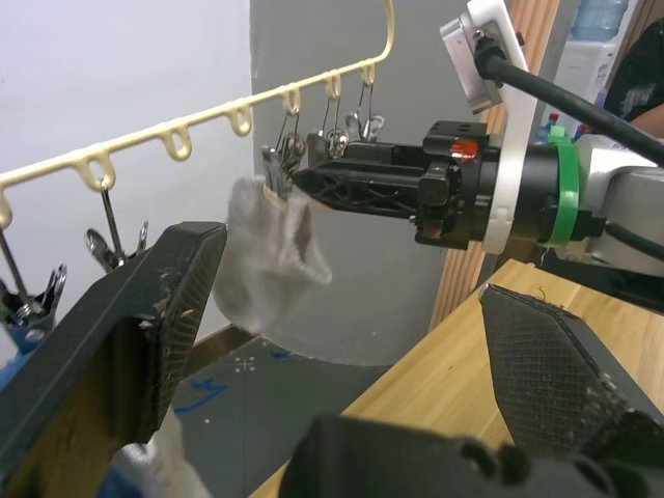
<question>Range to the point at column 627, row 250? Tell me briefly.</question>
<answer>Approximately 18.3 cm.</answer>
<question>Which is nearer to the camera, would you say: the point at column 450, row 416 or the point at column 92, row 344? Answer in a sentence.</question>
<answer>The point at column 92, row 344 is closer to the camera.</answer>
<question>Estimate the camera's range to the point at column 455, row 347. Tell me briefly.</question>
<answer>Close to 43.6 cm.</answer>
